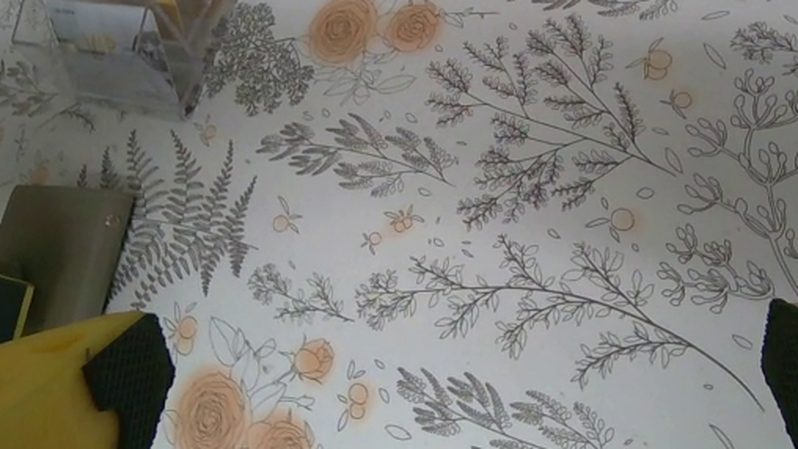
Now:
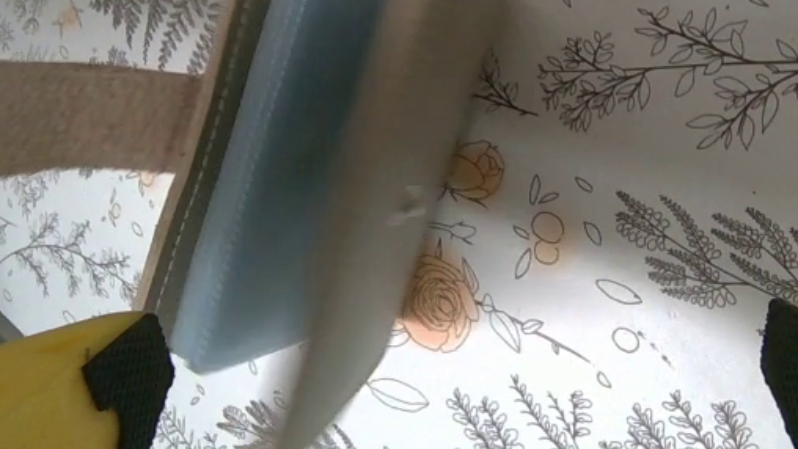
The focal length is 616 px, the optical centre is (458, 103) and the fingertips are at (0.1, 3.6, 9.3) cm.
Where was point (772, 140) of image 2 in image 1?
[475, 332]
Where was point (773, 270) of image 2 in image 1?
[478, 409]
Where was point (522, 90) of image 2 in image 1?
[345, 305]
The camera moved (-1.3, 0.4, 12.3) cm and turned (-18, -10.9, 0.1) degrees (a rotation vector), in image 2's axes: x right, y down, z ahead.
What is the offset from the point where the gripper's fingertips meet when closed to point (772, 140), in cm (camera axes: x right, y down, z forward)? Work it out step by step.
Same point in image 1: (475, 332)
Lens distortion: small
Without the rotation = (475, 332) rotated by (18, 10.9, -0.1) degrees = (591, 131)
Shift in x = 591 - 772 = -181 px
Pixels from centre = 591 - 458 = 133 px
Depth = (focal length * move right - pixels from centre * move ahead) / shift = (616 * (-1.3) - 133 * 12.3) / (-181) = (-800.8 - 1635.9) / (-181) = -2436.7 / (-181) = 13.5 cm
Right of the camera = (x - centre x) * depth / focal length = (772 - 458) * 13.5 / 616 = 6.9 cm
Down from the camera = (y - centre y) * depth / focal length = (140 - 103) * 13.5 / 616 = 0.8 cm
Offset = (right, down, depth) - fingertips = (6.9, 0.8, 13.5) - (0.1, 3.6, 9.3) = (6.8, -2.8, 4.2) cm
Would closing now pinch that exact spot? no
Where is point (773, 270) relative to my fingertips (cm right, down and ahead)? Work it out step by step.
Same point in image 1: (478, 409)
Lens distortion: small
Without the rotation = (478, 409) rotated by (18, 10.9, -0.1) degrees = (591, 198)
Shift in x = 591 - 773 = -182 px
Pixels from centre = 591 - 458 = 133 px
Depth = (focal length * move right - pixels from centre * move ahead) / shift = (616 * (-1.3) - 133 * 12.3) / (-182) = (-800.8 - 1635.9) / (-182) = -2436.7 / (-182) = 13.4 cm
Right of the camera = (x - centre x) * depth / focal length = (773 - 458) * 13.4 / 616 = 6.9 cm
Down from the camera = (y - centre y) * depth / focal length = (270 - 103) * 13.4 / 616 = 3.6 cm
Offset = (right, down, depth) - fingertips = (6.9, 3.6, 13.4) - (0.1, 3.6, 9.3) = (6.8, 0.0, 4.1) cm
Would closing now pinch that exact spot? no
